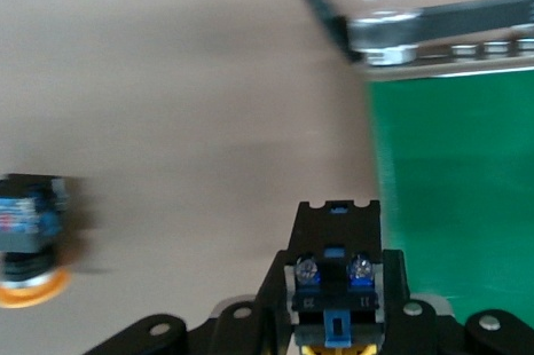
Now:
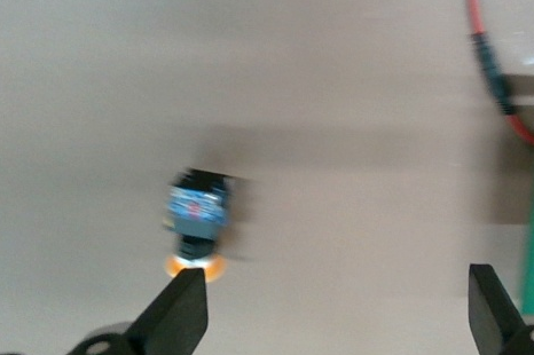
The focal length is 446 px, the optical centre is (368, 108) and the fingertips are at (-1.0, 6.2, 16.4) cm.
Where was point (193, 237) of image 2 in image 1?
[14, 254]
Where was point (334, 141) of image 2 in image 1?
[169, 119]
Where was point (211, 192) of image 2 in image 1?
[24, 197]
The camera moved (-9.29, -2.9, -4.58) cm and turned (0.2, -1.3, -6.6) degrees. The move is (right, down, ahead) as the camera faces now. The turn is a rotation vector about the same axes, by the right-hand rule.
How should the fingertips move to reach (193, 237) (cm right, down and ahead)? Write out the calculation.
In image 1: (14, 254)
Lens distortion: small
With the camera's turn undone = (14, 254) rotated by (-0.2, 1.3, 6.6) degrees = (16, 213)
Shift in x = 16 − 193 = -177 px
Pixels from centre = 16 − 368 = -352 px
Depth = (focal length × move right − pixels from centre × move ahead) ÷ shift = (446 × (-9.29) − (-352) × (-4.58)) ÷ (-177) = (-4143.34 − 1612.16) ÷ (-177) = -5755.5 ÷ (-177) = 32.5 cm
Right of the camera ≈ -12.9 cm
Down from the camera ≈ 9.5 cm
Offset = (right, down, depth) − fingertips = (-12.9, 9.5, 32.5) − (-1.0, 6.2, 16.4) = (-11.9, 3.3, 16.1) cm
Between the fingers? no
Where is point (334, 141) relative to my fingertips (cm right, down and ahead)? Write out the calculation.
In image 1: (169, 119)
Lens distortion: small
With the camera's turn undone = (169, 119) rotated by (-0.2, 1.3, 6.6) degrees = (181, 98)
Shift in x = 181 − 334 = -153 px
Pixels from centre = 181 − 368 = -187 px
Depth = (focal length × move right − pixels from centre × move ahead) ÷ shift = (446 × (-9.29) − (-187) × (-4.58)) ÷ (-153) = (-4143.34 − 856.46) ÷ (-153) = -4999.8 ÷ (-153) = 32.7 cm
Right of the camera = (x − centre x) × depth ÷ focal length = (334 − 368) × 32.7 ÷ 446 = -2.5 cm
Down from the camera = (y − centre y) × depth ÷ focal length = (141 − 108) × 32.7 ÷ 446 = 2.4 cm
Offset = (right, down, depth) − fingertips = (-2.5, 2.4, 32.7) − (-1.0, 6.2, 16.4) = (-1.5, -3.8, 16.3) cm
Between the fingers? no
